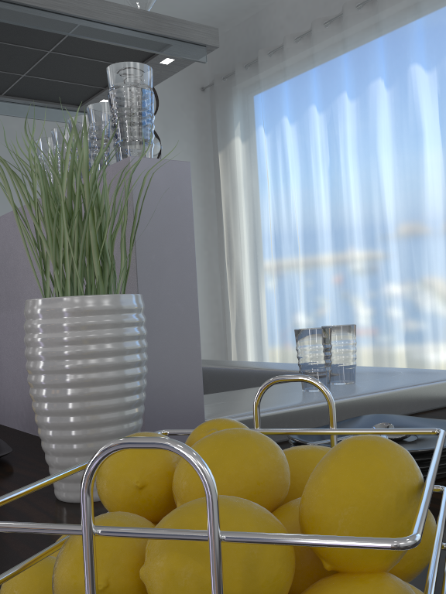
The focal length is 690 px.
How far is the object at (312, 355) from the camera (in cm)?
131.1
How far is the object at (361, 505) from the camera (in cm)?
30.3
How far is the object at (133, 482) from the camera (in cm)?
38.4
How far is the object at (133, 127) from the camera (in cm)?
107.2
